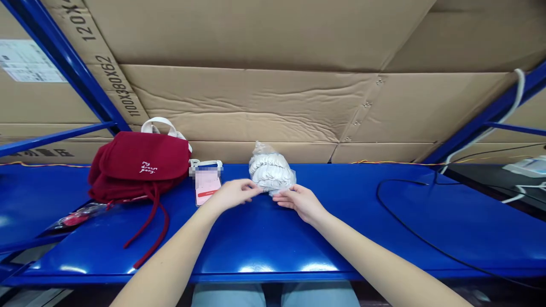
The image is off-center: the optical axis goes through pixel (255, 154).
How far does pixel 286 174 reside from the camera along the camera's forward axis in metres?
0.363

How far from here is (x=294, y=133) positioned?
1.576ft

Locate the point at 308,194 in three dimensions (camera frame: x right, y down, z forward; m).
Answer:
(0.125, 0.125, 0.314)

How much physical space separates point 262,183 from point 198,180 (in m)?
0.216

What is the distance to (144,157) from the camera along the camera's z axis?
351 mm

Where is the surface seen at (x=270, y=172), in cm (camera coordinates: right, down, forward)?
(4.1, 6.6, 36.4)

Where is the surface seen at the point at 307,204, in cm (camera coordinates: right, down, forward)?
(10.9, 14.1, 28.3)

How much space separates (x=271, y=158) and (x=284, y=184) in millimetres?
106

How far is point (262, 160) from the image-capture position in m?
0.403

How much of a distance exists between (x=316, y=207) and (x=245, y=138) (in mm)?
341

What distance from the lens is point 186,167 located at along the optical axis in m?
0.392

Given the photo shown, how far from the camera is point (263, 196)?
1.233 feet

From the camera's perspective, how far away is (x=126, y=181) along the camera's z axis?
32.6cm

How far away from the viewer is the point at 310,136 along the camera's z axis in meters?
0.491

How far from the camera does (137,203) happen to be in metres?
0.483

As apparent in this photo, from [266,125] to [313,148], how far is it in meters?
0.224
